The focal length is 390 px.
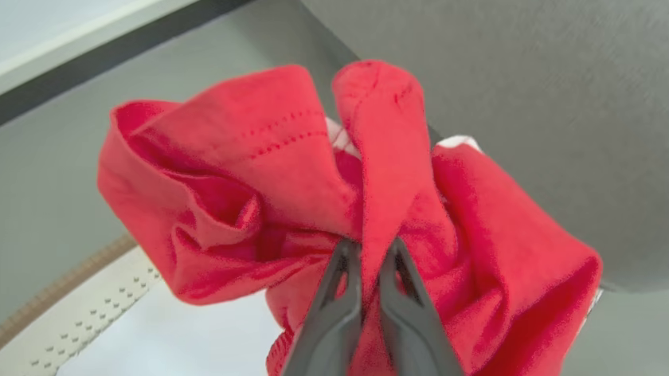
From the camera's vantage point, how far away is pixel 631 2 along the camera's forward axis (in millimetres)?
246

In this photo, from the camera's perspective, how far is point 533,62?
298 mm

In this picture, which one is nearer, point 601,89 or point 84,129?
point 601,89

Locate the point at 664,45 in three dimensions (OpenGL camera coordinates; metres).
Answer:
(0.217, 0.095, -0.241)

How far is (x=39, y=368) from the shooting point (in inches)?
11.67

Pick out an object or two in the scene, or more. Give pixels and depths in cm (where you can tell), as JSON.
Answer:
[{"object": "cream basket", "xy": [13, 358], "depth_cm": 26.9}, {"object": "bunched red garment", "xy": [402, 231]}]

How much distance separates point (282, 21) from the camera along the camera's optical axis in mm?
613

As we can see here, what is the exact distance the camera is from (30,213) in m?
0.443

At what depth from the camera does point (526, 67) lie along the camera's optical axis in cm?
30.4

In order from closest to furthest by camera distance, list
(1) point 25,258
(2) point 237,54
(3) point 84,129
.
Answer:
(1) point 25,258 → (3) point 84,129 → (2) point 237,54

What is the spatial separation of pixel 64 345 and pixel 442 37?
1.331 feet

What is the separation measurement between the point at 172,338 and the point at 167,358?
0.053ft

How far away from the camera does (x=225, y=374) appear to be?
33.4 centimetres

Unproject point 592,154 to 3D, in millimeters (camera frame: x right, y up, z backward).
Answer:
(207, 28, -298)

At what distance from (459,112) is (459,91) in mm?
23

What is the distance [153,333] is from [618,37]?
429 mm

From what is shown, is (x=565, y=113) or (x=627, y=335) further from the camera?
(x=627, y=335)

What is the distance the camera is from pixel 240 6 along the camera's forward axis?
2.003ft
